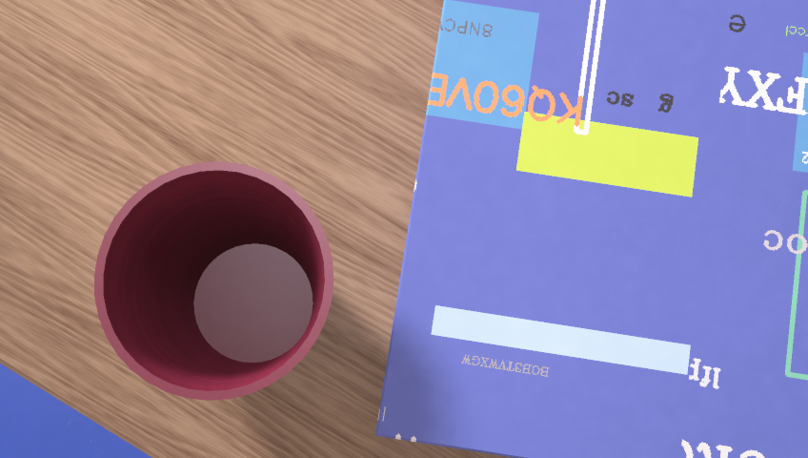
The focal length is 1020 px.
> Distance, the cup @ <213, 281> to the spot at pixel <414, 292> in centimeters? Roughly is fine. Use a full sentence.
The direct distance between the cup @ <213, 281> and the spot at pixel <414, 292> works out to 10 cm.
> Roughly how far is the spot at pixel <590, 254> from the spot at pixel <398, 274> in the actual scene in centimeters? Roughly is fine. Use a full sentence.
The distance separating the spot at pixel <590, 254> and the spot at pixel <398, 274> is roughly 9 cm.
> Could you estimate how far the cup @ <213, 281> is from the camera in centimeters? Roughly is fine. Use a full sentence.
The cup @ <213, 281> appears at a camera distance of 43 cm.
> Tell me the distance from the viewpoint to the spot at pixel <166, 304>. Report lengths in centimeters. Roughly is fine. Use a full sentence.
The spot at pixel <166, 304> sits 40 cm from the camera.
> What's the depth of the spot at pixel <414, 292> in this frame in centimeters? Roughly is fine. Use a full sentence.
The distance from the camera to the spot at pixel <414, 292> is 38 cm.
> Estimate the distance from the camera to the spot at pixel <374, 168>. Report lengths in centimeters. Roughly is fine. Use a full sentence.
The camera depth at the spot at pixel <374, 168> is 44 cm.
